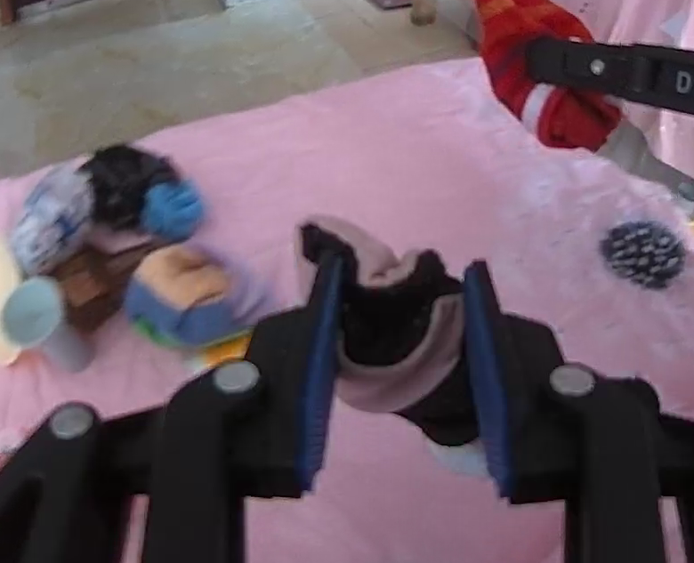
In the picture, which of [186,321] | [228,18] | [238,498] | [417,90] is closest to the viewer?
[238,498]

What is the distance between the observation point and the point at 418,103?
368 millimetres

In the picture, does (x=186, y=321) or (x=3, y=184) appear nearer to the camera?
(x=186, y=321)

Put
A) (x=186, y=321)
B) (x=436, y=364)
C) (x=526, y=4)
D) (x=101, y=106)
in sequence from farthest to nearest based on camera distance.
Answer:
(x=101, y=106)
(x=186, y=321)
(x=526, y=4)
(x=436, y=364)

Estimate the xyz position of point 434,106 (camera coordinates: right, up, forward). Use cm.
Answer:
(6.1, 12.2, 36.6)

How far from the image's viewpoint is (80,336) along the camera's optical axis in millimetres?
241

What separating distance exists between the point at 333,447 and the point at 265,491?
150mm

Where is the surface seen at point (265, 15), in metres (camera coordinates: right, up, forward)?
(-0.375, 1.132, 2.158)

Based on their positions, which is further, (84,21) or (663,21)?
(84,21)

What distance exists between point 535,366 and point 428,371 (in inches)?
1.14

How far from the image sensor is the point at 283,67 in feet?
6.109

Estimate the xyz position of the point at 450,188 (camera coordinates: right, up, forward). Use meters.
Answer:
(0.061, 0.054, 0.313)

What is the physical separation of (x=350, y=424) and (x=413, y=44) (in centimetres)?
197.0

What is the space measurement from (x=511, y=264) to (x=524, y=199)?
53 mm

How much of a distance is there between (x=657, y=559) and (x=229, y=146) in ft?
1.129

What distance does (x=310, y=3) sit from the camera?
2225mm

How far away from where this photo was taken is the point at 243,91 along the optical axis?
5.818 ft

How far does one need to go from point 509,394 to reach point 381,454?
5.85 inches

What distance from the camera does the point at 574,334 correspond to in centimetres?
24.7

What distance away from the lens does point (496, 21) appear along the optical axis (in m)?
0.191

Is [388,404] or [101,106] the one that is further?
[101,106]

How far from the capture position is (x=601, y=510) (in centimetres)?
5.8

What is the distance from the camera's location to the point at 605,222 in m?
0.291
